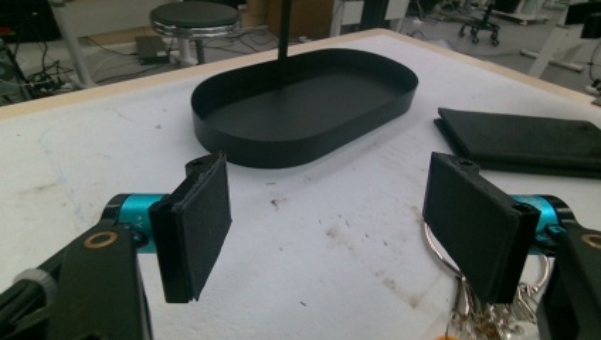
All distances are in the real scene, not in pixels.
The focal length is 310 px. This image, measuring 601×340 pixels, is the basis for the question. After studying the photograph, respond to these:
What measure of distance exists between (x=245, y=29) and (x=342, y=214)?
2806 millimetres

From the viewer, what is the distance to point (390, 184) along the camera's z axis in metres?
0.27

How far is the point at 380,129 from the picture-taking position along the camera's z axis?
13.47 inches

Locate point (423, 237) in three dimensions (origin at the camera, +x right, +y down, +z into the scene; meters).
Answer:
(0.091, 0.050, 0.228)

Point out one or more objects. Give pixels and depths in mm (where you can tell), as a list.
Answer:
- tray [284, 149]: 262 mm
- key ring [434, 248]
- case [525, 142]: 316 mm

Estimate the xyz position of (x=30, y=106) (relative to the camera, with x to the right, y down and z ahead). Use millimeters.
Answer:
(-285, -66, 321)

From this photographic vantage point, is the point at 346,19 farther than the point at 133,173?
Yes

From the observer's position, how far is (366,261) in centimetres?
20.8

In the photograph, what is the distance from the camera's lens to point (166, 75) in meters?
0.45

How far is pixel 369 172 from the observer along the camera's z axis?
28.2cm

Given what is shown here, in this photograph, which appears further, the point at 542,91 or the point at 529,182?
the point at 542,91

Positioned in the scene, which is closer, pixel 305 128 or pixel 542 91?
pixel 305 128

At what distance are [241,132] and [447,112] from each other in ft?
0.76

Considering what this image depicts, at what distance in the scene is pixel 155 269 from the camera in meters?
0.19

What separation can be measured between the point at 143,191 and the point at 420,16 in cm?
386.9

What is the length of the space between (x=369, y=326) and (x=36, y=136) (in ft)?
1.07

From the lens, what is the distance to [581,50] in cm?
261.2

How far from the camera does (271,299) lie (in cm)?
18.1
